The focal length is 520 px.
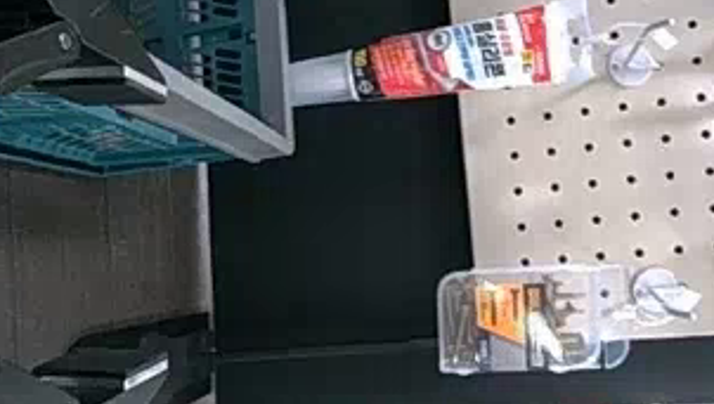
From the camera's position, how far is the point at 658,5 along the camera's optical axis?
0.40 meters

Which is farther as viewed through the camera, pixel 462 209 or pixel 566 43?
pixel 462 209

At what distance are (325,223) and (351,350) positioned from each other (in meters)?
0.12

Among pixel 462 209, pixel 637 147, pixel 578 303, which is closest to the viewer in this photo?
pixel 578 303

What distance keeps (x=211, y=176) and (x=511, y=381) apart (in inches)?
13.71

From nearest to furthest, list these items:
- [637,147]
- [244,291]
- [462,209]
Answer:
[637,147]
[462,209]
[244,291]

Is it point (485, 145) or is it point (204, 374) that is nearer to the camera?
point (485, 145)

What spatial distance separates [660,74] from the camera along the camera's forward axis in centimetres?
39.3

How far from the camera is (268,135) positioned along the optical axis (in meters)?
0.32

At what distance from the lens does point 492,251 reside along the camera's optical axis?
1.351 ft

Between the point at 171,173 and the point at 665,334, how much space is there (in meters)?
0.44

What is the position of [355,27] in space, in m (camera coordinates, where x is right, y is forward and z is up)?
(0.000, 0.516, 0.173)

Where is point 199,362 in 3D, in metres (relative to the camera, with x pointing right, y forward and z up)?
(-0.149, 0.489, -0.153)

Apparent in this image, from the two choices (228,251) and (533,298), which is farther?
(228,251)

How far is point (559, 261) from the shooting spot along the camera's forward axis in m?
0.40

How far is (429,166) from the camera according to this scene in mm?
468

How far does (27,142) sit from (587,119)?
0.39 meters

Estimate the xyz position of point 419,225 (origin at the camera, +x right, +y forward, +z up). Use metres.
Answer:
(0.058, 0.466, -0.022)

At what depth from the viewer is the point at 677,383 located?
399 millimetres

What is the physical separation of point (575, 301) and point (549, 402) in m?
0.16

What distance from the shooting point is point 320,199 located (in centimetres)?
49.5

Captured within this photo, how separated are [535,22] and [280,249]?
0.996ft

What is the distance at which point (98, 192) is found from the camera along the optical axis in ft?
1.27
